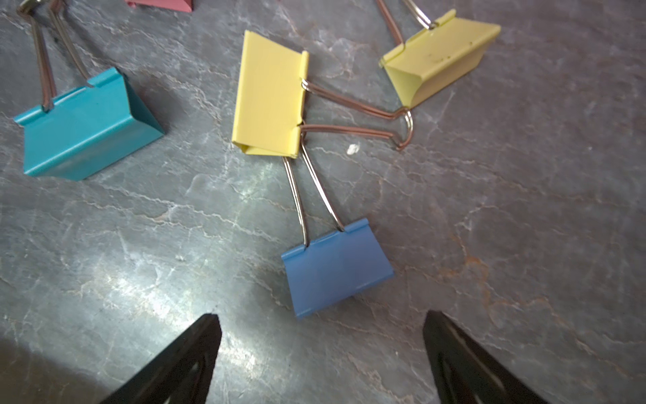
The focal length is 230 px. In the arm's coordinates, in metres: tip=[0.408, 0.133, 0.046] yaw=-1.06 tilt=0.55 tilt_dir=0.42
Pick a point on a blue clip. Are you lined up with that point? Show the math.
Blue clip: at (337, 267)
Where the gripper would land: (318, 316)
Gap right in the picture ≈ 0.010 m
Gap up in the picture ≈ 0.020 m
Picture right, in the arm's axes = (cos(yaw), sin(yaw)) = (cos(-1.06), sin(-1.06)) = (0.489, -0.872)
Picture up, in the arm's axes = (-sin(yaw), cos(yaw)) = (0.872, 0.489)
Move = gap right × picture right + gap up × picture up = 0.010 × (0.489, -0.872) + 0.020 × (0.872, 0.489) = (0.022, 0.001) m
New position = tip + move = (0.408, 0.133) + (0.022, 0.001) = (0.430, 0.134) m
Length of the move = √(0.022² + 0.001²) = 0.022 m
Lined up (within 0.02 m)? 0.022 ≥ 0.02, so no
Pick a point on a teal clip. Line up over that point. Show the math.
Teal clip: at (86, 130)
Where the gripper would land: (318, 316)
Gap right in the picture ≈ -0.110 m
Gap up in the picture ≈ 0.080 m
Picture right, in the arm's axes = (cos(yaw), sin(yaw)) = (cos(-1.06), sin(-1.06)) = (0.489, -0.872)
Picture up, in the arm's axes = (-sin(yaw), cos(yaw)) = (0.872, 0.489)
Move = gap right × picture right + gap up × picture up = -0.110 × (0.489, -0.872) + 0.080 × (0.872, 0.489) = (0.016, 0.135) m
New position = tip + move = (0.408, 0.133) + (0.016, 0.135) = (0.424, 0.268) m
Length of the move = √(0.016² + 0.135²) = 0.136 m
Lined up before the move (within 0.02 m)? 0.136 ≥ 0.02, so no
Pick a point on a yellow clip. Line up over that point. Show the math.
Yellow clip: at (269, 94)
Where the gripper would land: (318, 316)
Gap right in the picture ≈ -0.026 m
Gap up in the picture ≈ 0.101 m
Picture right, in the arm's axes = (cos(yaw), sin(yaw)) = (cos(-1.06), sin(-1.06)) = (0.489, -0.872)
Picture up, in the arm's axes = (-sin(yaw), cos(yaw)) = (0.872, 0.489)
Move = gap right × picture right + gap up × picture up = -0.026 × (0.489, -0.872) + 0.101 × (0.872, 0.489) = (0.075, 0.072) m
New position = tip + move = (0.408, 0.133) + (0.075, 0.072) = (0.483, 0.205) m
Length of the move = √(0.075² + 0.072²) = 0.104 m
Lined up before the move (within 0.02 m)? 0.104 ≥ 0.02, so no
